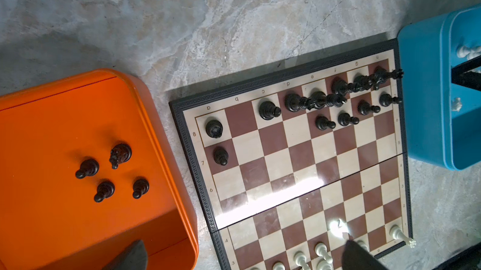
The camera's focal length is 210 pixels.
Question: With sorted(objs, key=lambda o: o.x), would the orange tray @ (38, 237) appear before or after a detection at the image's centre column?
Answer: before

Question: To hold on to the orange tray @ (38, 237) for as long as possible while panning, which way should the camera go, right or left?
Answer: left

